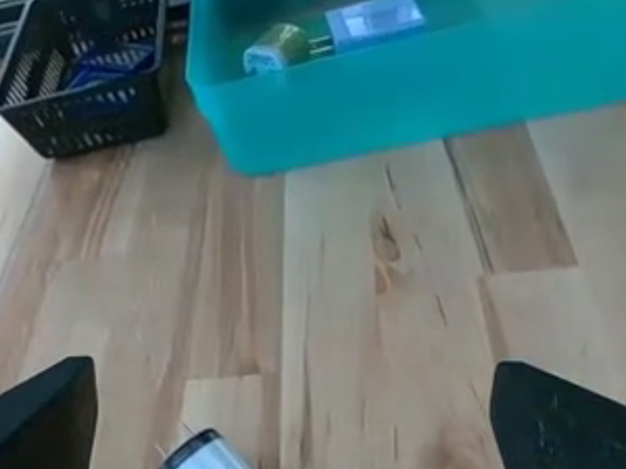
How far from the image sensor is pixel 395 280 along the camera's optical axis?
12.75 inches

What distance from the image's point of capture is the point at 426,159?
1.252 feet

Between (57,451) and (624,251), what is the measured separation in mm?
289

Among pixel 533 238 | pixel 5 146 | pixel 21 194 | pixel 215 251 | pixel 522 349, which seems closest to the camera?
pixel 522 349

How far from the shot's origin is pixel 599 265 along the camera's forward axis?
31.2 centimetres

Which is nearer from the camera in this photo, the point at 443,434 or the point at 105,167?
the point at 443,434

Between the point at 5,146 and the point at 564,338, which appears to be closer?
the point at 564,338

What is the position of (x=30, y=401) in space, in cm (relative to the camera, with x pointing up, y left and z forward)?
(-2.2, 3.7, 8.3)

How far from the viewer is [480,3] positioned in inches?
18.99

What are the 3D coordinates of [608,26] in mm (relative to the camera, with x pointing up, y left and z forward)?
(101, -143, 356)

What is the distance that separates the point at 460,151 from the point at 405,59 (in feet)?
0.207

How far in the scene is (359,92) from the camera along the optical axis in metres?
0.359

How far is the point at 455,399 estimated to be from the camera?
27.5 cm

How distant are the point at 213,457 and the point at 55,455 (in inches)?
6.38

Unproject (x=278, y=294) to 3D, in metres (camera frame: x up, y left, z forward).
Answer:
(-0.030, 0.018, 0.328)

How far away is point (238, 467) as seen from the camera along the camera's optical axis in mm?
235

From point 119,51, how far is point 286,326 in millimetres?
294

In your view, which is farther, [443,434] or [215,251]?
[215,251]

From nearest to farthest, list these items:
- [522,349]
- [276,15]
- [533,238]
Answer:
[522,349] → [533,238] → [276,15]

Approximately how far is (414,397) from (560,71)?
7.69 inches

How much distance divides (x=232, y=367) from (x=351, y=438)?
0.213ft

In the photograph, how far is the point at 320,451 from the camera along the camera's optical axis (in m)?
0.266

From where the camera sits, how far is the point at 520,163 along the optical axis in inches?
14.50
